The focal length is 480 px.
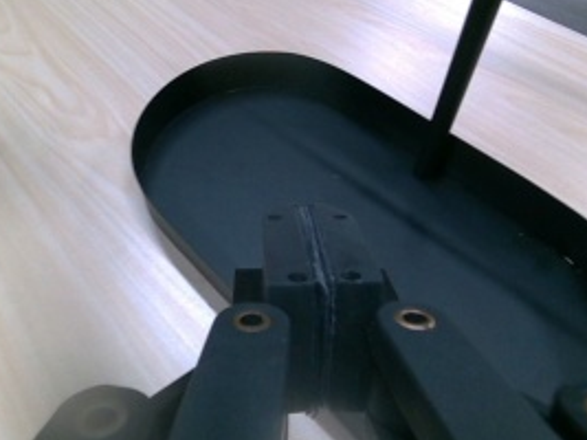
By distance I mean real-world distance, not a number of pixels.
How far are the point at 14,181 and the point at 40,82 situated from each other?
0.324 feet

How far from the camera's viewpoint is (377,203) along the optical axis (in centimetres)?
28.5

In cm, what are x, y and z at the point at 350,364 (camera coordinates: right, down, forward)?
(1.0, 2.5, 8.3)

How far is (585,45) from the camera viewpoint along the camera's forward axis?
38.8 centimetres

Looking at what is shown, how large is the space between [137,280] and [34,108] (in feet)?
0.56

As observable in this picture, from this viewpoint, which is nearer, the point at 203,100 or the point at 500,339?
the point at 500,339

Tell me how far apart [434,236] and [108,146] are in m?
0.21

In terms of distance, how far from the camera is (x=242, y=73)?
13.14 inches

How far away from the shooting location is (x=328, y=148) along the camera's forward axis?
0.31 m

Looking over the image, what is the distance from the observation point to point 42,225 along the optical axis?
273 millimetres

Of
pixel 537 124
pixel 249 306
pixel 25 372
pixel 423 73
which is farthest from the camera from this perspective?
pixel 423 73

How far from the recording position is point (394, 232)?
0.27 metres

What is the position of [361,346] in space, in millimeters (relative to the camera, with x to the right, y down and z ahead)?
(12, 22, 83)

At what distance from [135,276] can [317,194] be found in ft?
0.38

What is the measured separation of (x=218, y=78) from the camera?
32.9 centimetres

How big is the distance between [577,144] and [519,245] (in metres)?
0.10

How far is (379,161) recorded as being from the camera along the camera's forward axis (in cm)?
30.4

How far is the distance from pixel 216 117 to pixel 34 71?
0.521ft

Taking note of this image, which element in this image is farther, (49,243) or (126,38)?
(126,38)

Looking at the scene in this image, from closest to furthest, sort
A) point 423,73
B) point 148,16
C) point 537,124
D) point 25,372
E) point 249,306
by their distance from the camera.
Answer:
point 249,306, point 25,372, point 537,124, point 423,73, point 148,16

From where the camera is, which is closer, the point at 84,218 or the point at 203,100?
the point at 84,218

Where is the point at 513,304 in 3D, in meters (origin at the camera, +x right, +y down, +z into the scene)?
(0.111, 0.043, 0.250)

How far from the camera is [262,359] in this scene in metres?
0.06
